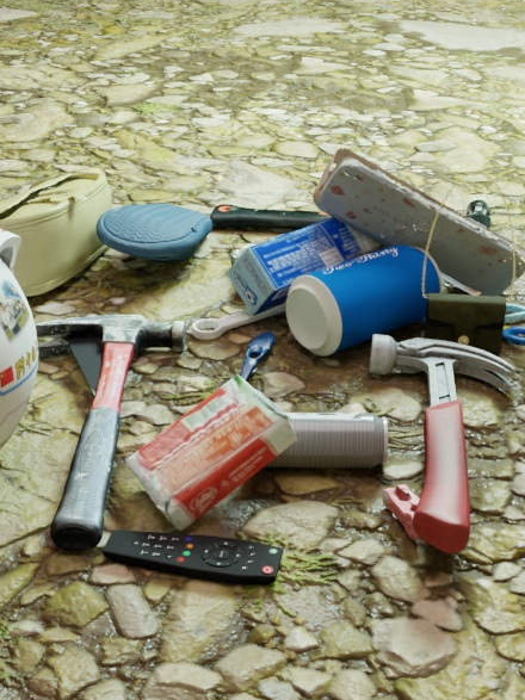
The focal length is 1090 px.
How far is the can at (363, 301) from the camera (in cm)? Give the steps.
Edge pixels: (288, 325), (438, 270)
Real size ≈ 15.4 cm
Size in pixels = √((438 - 288)² + (325 - 270)²) = 160 px
Depth = focal length × real size / size in pixels = 1090 × 15.4 / 160 = 104.9 cm
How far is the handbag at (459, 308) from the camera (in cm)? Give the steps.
Edge pixels: (476, 199), (462, 342)
Real size ≈ 13.1 cm
Size in pixels = √((476 - 462)² + (342 - 199)²) = 144 px
Depth = focal length × real size / size in pixels = 1090 × 13.1 / 144 = 99.2 cm
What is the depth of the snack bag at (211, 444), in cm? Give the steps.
Edge pixels: (150, 499), (274, 403)
Real size ≈ 11.8 cm
Size in pixels = √((274 - 150)² + (499 - 403)²) = 157 px
Depth = focal length × real size / size in pixels = 1090 × 11.8 / 157 = 81.9 cm
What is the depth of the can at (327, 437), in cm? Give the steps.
Edge pixels: (273, 459), (384, 461)
Real size ≈ 8.8 cm
Size in pixels = √((384 - 273)² + (461 - 459)²) = 111 px
Depth = focal length × real size / size in pixels = 1090 × 8.8 / 111 = 86.4 cm
